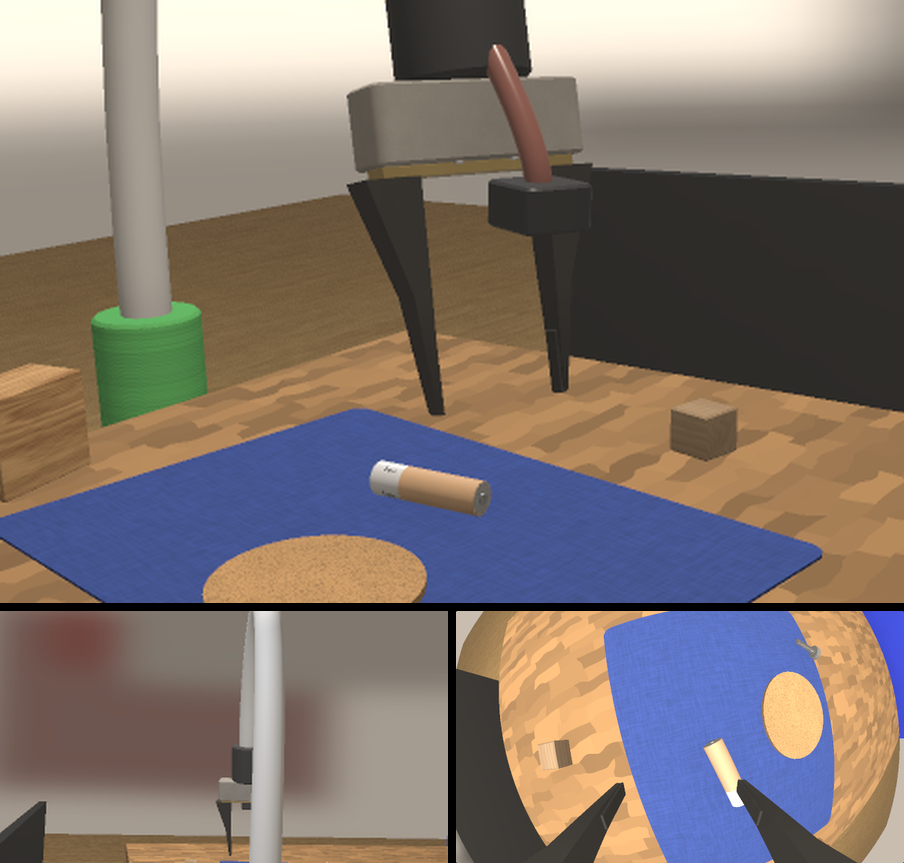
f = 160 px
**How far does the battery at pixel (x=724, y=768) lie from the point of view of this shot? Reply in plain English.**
It's about 5.0 in away.

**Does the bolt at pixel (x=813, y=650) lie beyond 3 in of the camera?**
Yes.

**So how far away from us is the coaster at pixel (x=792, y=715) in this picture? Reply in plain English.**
The coaster at pixel (x=792, y=715) sits about 5.6 in away.

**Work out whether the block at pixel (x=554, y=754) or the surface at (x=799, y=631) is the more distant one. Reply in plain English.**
The surface at (x=799, y=631) is the farther one.

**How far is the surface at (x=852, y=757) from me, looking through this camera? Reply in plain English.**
It's roughly 6.1 in from the lens.

